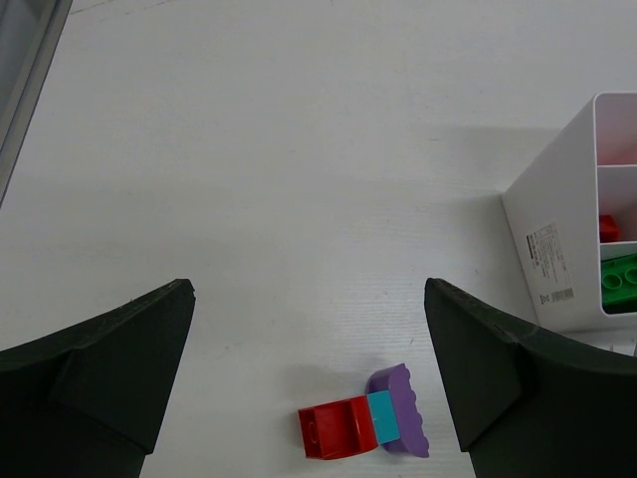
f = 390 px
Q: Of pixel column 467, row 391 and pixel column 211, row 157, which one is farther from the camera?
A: pixel column 211, row 157
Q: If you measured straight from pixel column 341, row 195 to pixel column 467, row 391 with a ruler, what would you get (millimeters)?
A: 276
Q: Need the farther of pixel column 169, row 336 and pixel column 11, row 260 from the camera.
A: pixel column 11, row 260
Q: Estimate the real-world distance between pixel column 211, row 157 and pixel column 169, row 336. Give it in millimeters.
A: 270
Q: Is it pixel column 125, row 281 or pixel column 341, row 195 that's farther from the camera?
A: pixel column 341, row 195
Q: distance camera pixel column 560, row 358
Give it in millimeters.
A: 71
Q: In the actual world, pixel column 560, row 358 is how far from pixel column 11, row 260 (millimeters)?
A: 379
